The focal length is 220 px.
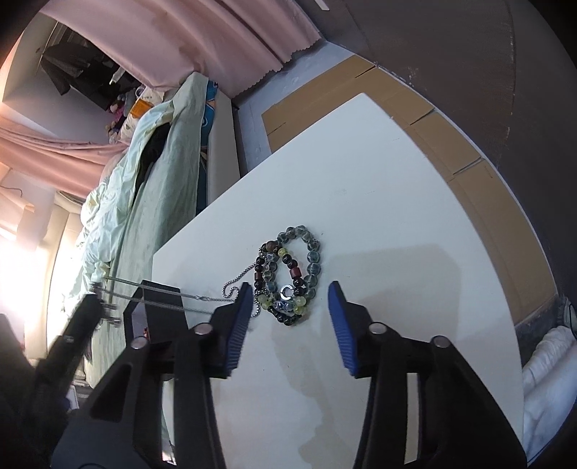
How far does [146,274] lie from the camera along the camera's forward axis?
397 millimetres

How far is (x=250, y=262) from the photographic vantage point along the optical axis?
0.22 m

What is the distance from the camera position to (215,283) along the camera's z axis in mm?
245

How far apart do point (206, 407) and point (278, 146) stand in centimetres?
106.0

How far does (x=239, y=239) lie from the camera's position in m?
0.24

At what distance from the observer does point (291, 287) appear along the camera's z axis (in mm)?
181

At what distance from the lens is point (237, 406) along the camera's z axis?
17.0 cm

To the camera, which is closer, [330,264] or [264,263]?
[330,264]

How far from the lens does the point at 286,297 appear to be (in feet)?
0.59

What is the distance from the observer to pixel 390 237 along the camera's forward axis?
14.6 cm

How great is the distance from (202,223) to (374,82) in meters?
0.97

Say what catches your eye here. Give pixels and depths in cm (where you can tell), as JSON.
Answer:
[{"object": "chain", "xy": [158, 286]}, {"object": "table", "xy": [397, 217], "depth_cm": 14.7}]

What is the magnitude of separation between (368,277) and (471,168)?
2.041 feet

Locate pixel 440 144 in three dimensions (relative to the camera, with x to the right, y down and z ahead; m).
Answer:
(0.487, -0.278, 0.550)

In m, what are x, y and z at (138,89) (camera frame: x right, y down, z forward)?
(-1.217, -1.144, 1.199)

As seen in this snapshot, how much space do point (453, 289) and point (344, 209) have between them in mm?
106

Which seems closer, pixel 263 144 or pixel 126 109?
pixel 263 144

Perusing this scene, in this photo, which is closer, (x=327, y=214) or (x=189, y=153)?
(x=327, y=214)
